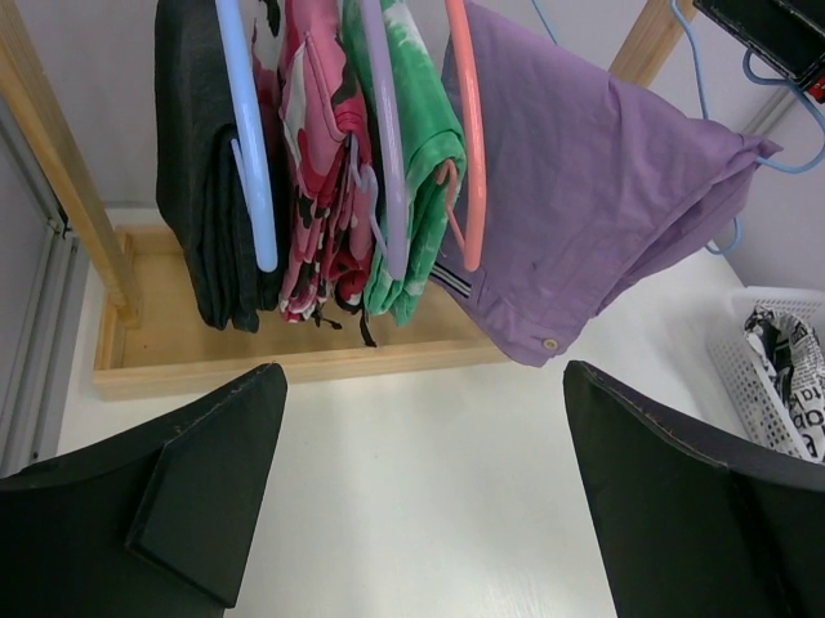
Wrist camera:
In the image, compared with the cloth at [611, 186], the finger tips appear lower.
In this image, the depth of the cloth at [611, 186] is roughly 39.0 centimetres.
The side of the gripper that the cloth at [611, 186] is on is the right.
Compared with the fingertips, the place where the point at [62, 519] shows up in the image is lower.
